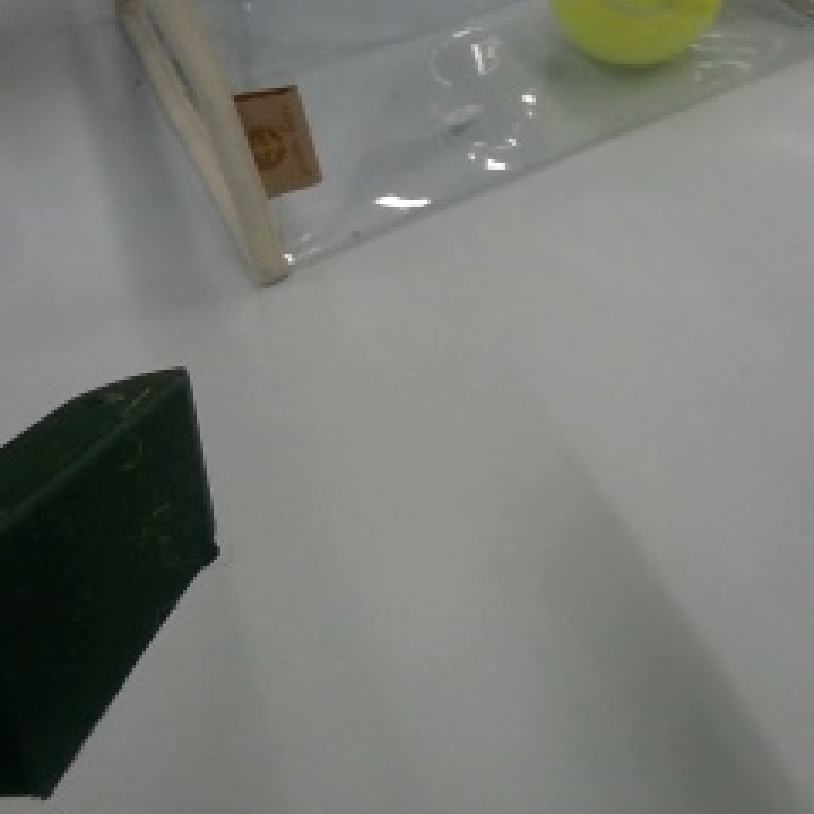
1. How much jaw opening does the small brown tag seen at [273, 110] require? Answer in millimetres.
About 16 mm
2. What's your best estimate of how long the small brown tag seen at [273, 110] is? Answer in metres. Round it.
About 0.03 m
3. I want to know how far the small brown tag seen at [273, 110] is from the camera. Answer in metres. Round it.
About 0.20 m
